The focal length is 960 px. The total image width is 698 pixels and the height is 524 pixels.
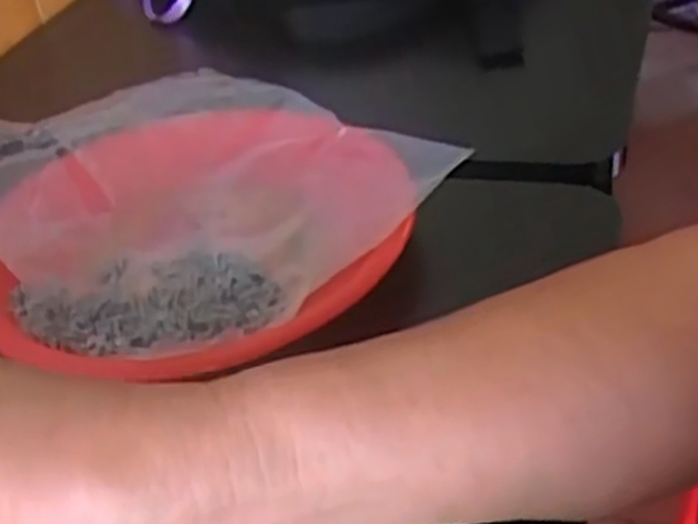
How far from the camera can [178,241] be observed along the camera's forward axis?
1.677 ft

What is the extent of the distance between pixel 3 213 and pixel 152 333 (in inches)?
5.05

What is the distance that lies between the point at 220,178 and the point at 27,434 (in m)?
0.322

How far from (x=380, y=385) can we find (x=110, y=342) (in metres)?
0.196

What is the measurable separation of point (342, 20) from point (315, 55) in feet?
0.149

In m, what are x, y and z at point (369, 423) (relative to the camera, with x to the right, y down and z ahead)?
(0.006, 0.049, 0.290)

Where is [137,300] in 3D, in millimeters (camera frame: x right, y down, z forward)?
(-105, 19, 475)

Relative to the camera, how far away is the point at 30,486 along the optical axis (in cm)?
24.2

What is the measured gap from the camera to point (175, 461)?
260 millimetres

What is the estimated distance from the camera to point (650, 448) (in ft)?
1.057

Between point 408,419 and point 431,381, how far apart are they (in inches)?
0.58

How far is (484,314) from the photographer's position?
1.098ft

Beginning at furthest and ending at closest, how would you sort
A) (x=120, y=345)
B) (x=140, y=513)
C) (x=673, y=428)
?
(x=120, y=345), (x=673, y=428), (x=140, y=513)

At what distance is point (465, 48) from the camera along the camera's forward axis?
2.594 feet

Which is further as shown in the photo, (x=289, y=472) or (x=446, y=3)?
(x=446, y=3)

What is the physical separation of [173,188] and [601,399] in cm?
30.0

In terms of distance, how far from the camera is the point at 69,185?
52.9cm

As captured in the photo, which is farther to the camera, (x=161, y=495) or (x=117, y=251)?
(x=117, y=251)

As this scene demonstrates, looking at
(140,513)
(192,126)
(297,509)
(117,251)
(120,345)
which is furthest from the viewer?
(192,126)

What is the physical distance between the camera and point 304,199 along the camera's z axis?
0.537 metres

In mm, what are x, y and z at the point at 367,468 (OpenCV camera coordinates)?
(6, 62, 290)

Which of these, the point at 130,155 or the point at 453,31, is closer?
the point at 130,155

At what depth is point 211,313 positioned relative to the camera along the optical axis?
46.3 cm
